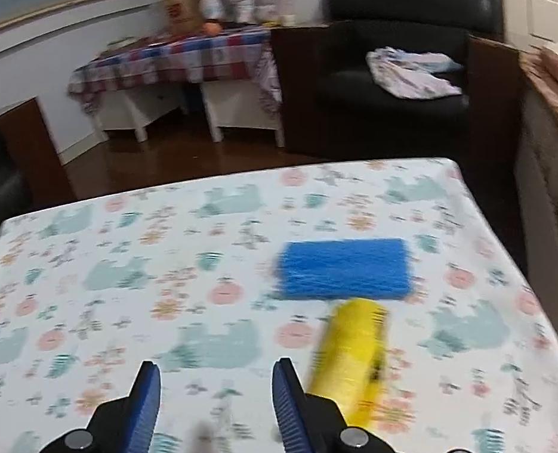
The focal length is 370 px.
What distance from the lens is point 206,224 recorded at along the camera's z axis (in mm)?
327

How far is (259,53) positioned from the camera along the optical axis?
136.9cm

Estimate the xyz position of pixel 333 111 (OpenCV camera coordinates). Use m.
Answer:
(0.215, -0.436, 1.334)

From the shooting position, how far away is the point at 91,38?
1855 mm

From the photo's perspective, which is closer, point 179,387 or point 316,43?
point 179,387

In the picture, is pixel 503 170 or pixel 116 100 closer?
pixel 503 170

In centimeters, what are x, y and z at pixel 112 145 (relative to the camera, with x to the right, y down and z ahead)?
(-97.9, -51.6, 202.1)

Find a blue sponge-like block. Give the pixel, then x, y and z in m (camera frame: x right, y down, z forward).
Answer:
[343,268], at (0.044, 0.028, 0.248)

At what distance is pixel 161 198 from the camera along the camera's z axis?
14.20 inches

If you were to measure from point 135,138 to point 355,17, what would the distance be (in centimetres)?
141.0

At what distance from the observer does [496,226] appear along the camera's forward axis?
100.0 cm

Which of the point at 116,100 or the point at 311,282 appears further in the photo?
the point at 116,100

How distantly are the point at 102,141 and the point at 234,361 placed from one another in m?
2.289

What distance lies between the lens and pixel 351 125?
4.370ft

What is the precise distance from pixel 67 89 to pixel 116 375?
85.63 inches

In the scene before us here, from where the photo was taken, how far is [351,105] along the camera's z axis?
1258 millimetres

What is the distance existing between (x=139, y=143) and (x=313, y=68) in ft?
3.759

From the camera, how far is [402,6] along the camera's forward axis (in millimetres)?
1398
